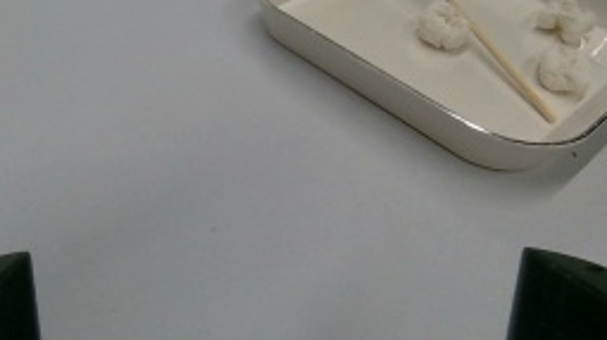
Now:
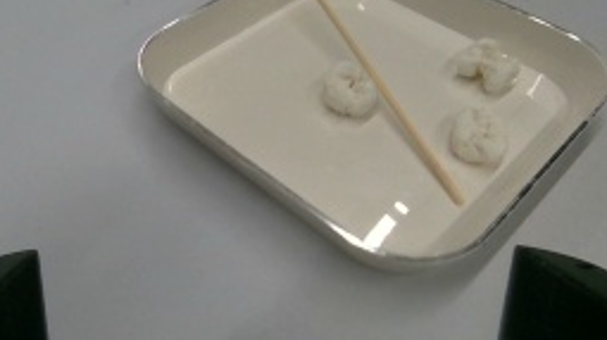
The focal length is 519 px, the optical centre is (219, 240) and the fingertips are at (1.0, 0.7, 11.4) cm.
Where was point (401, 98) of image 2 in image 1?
[490, 36]
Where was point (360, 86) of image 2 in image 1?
[456, 21]
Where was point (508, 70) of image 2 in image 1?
[586, 20]
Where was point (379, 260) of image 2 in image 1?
[483, 140]
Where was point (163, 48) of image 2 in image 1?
out of view
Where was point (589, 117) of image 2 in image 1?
out of view
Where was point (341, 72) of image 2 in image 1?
[438, 10]
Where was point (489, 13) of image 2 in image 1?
out of view
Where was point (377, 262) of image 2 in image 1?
[479, 148]
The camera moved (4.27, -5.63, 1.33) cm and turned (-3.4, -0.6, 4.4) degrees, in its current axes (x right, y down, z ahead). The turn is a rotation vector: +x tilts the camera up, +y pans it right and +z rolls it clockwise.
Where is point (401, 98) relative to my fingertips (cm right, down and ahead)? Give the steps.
Match in image 1: (490, 36)
Lens distortion: small
Corrected for the turn = (490, 36) rotated by (3.4, 0.6, -4.4) degrees = (486, -23)
Parallax in y = -23 - 98 = -121 px
Pixels from centre = -23 - 240 = -263 px
Depth = (focal length * move down - pixels from centre * move ahead) / parallax = (519 * (-5.63) - (-263) * 1.33) / (-121) = (-2921.97 - (-349.79)) / (-121) = -2572.18 / (-121) = 21.3 cm
Right of the camera = (x - centre x) * depth / focal length = (401 - 219) * 21.3 / 519 = 7.5 cm
Down from the camera = (y - centre y) * depth / focal length = (98 - 240) * 21.3 / 519 = -5.8 cm
From the fingertips = (right, down, depth) - fingertips = (7.5, -5.8, 21.3) - (1.0, 0.7, 11.4) = (6.5, -6.5, 9.9) cm
If I closed now, would that point be between the fingertips? no
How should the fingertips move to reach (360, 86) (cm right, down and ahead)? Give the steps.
Match in image 1: (456, 21)
Lens distortion: small
Corrected for the turn = (456, 21) rotated by (3.4, 0.6, -4.4) degrees = (450, -36)
Parallax in y = -36 - 86 = -122 px
Pixels from centre = -36 - 240 = -276 px
Depth = (focal length * move down - pixels from centre * move ahead) / parallax = (519 * (-5.63) - (-276) * 1.33) / (-122) = (-2921.97 - (-367.08)) / (-122) = -2554.89 / (-122) = 20.9 cm
Right of the camera = (x - centre x) * depth / focal length = (360 - 219) * 20.9 / 519 = 5.7 cm
Down from the camera = (y - centre y) * depth / focal length = (86 - 240) * 20.9 / 519 = -6.2 cm
From the fingertips = (right, down, depth) - fingertips = (5.7, -6.2, 20.9) - (1.0, 0.7, 11.4) = (4.7, -6.9, 9.5) cm
If I closed now, would that point be between the fingertips? no
